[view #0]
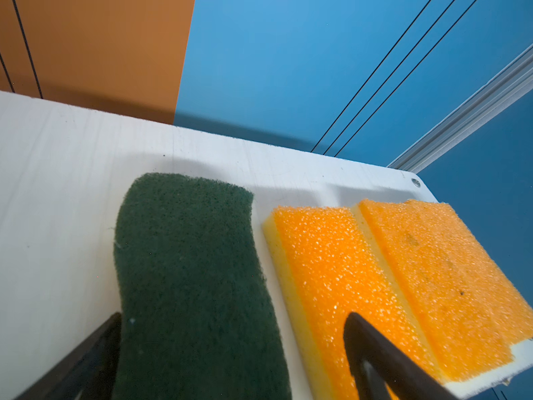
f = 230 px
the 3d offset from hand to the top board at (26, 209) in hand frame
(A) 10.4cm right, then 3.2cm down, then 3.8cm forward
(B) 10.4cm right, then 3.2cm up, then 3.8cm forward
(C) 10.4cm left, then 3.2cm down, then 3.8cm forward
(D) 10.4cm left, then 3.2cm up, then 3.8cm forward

D

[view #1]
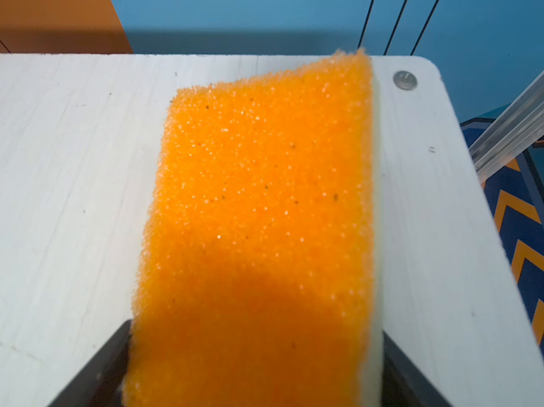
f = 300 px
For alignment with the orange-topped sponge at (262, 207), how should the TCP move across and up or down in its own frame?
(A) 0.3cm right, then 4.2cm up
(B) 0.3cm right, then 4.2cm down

A

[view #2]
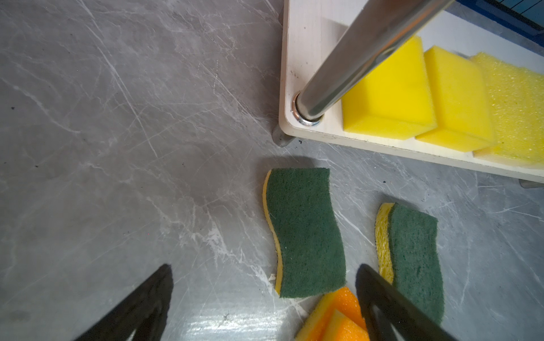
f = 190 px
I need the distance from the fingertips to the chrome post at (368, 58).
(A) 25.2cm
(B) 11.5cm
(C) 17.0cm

B

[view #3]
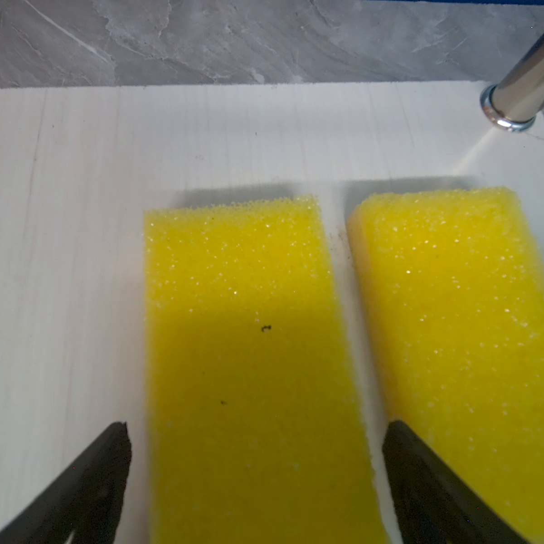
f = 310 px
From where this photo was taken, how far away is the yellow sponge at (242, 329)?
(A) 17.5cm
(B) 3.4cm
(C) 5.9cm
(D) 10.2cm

D

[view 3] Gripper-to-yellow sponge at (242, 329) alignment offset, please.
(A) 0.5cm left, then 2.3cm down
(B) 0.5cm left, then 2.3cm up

B

